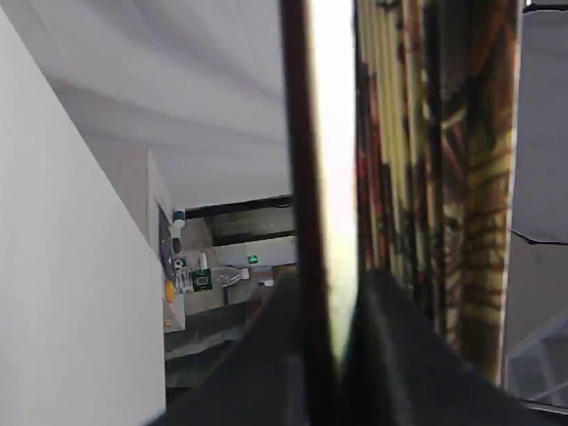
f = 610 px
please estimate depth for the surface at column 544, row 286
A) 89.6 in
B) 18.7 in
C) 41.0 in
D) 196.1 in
D
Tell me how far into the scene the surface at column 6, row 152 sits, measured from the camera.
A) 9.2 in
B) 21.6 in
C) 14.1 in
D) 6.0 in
C
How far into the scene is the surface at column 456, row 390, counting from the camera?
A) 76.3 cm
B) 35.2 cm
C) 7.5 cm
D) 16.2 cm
C
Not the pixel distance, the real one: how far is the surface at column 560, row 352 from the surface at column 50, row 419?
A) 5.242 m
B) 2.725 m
A
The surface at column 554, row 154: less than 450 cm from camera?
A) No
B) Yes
B
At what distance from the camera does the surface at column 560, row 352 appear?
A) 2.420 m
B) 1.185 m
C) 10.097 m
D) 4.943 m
D
